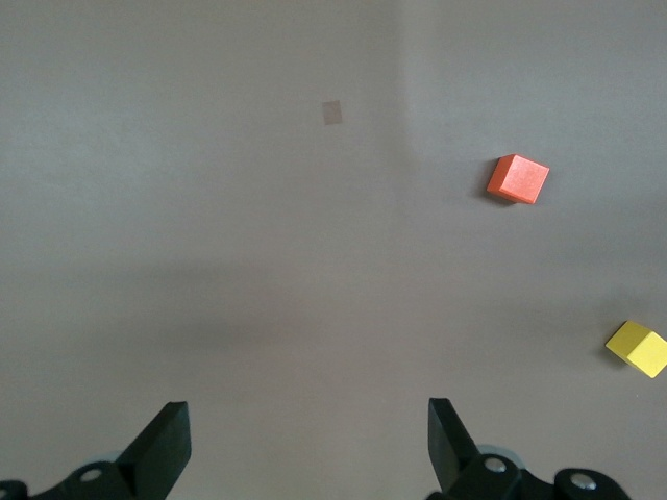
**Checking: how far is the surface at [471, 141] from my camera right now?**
538 millimeters

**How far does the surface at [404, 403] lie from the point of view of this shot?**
597 millimeters

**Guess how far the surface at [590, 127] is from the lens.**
534 millimeters

